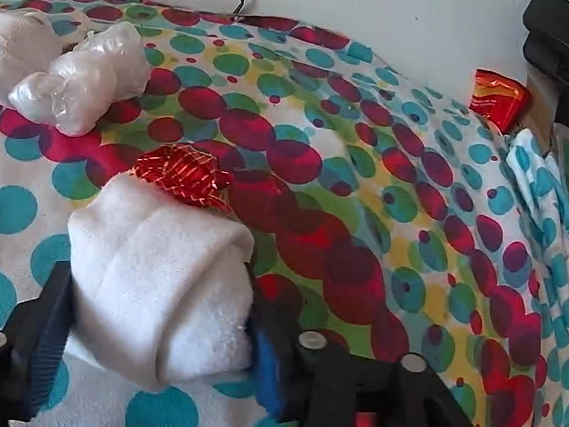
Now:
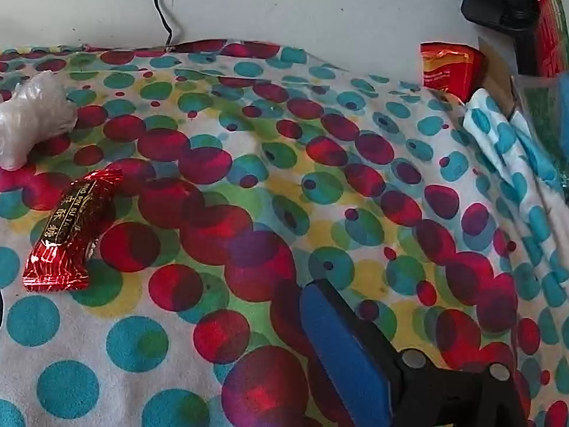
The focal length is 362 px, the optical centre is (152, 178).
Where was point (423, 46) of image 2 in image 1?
[479, 72]
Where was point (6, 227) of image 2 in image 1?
[69, 208]
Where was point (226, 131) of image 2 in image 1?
[312, 126]
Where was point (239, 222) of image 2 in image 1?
[335, 233]
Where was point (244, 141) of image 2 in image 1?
[331, 141]
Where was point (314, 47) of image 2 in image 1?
[380, 47]
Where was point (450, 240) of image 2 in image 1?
[493, 273]
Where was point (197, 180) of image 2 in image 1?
[287, 178]
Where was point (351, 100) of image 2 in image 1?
[414, 111]
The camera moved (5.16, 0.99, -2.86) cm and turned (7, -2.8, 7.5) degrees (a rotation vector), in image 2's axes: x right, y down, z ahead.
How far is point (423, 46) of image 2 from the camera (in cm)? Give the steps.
Same point in image 1: (479, 72)
Lens distortion: too large to triangulate
Estimated depth ≈ 25.0 cm
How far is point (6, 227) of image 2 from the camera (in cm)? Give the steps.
Same point in image 1: (69, 208)
Lens distortion: too large to triangulate
Estimated depth ≈ 17.7 cm
